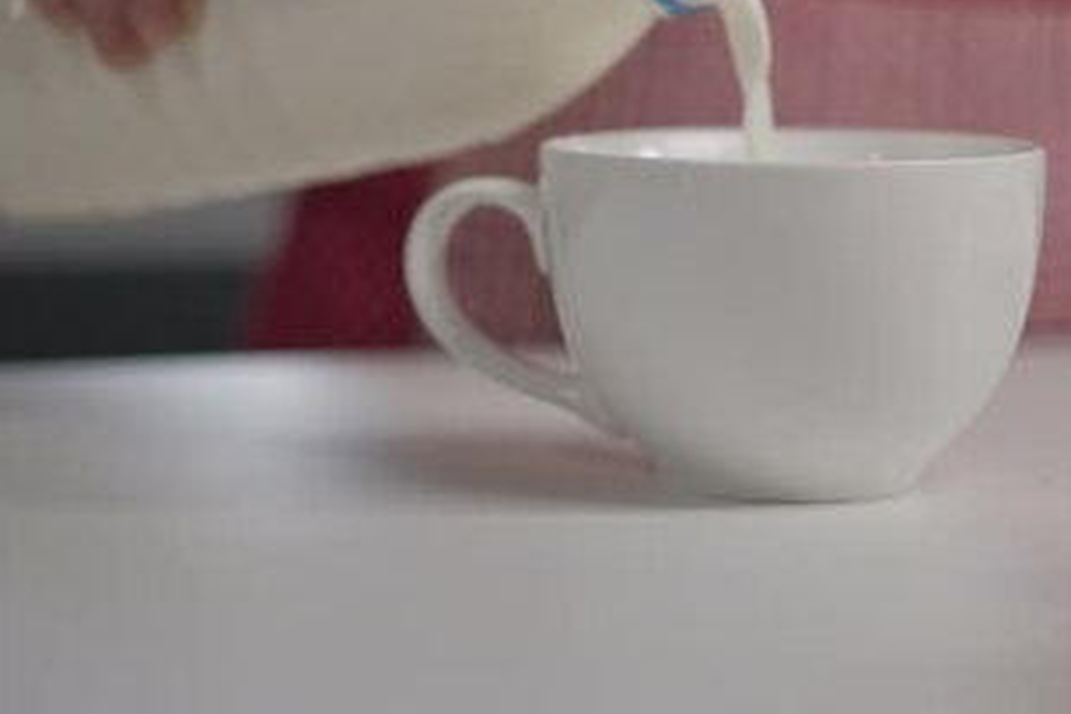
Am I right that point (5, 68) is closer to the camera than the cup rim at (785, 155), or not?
no
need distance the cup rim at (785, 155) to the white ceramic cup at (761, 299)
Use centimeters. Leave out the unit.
10.0
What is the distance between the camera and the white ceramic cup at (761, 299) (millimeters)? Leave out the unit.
892
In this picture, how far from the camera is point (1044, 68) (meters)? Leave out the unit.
1.254
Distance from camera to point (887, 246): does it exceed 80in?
no
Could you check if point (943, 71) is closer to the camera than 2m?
yes
